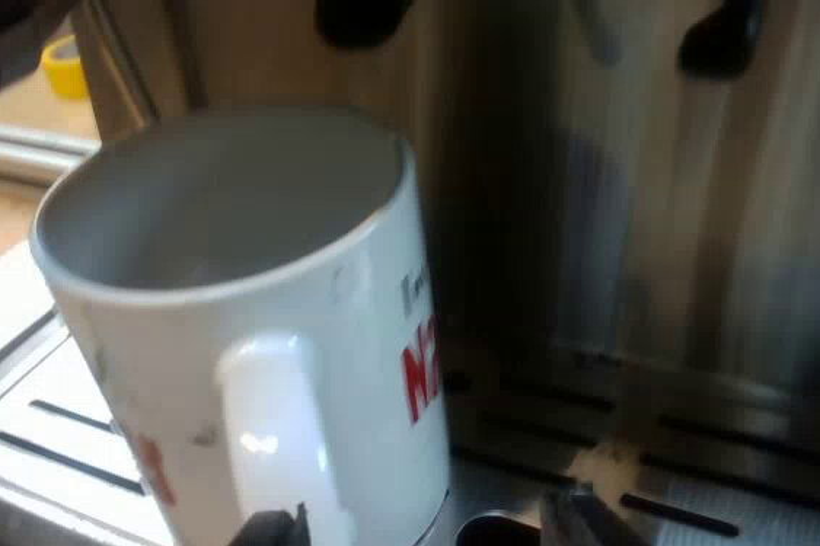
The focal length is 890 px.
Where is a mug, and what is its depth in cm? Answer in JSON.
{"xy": [230, 255], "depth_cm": 21.7}
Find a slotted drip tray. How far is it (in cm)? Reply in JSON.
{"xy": [56, 539], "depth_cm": 25.7}
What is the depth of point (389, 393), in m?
0.196
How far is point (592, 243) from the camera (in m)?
0.260
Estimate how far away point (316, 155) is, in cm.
21.4
